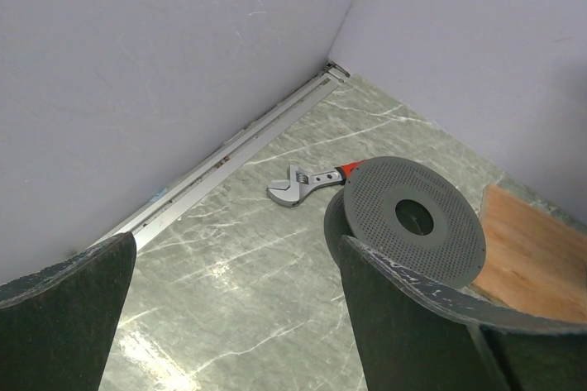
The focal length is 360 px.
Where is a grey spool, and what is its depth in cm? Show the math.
Position in the image: (410, 214)
Endpoints: (349, 178), (484, 256)
Size in pixels = √((484 − 349)² + (256 − 178)²) = 156 px
True size ≈ 19.6 cm
Depth = focal length × true size ÷ size in pixels = 360 × 19.6 ÷ 156 = 45.2 cm
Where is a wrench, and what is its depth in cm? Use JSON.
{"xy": [288, 190], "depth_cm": 50.5}
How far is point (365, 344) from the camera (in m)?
0.116
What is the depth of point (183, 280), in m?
0.415
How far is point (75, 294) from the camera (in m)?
0.099
